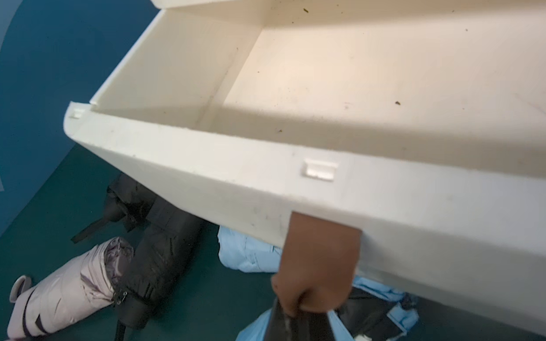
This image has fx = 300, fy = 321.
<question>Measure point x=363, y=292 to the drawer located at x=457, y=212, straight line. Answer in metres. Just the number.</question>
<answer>0.160</answer>
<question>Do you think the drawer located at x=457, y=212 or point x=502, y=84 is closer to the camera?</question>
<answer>drawer located at x=457, y=212</answer>
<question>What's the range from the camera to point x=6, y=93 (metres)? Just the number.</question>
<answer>0.520</answer>
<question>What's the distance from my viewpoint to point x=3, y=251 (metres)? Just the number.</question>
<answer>0.504</answer>
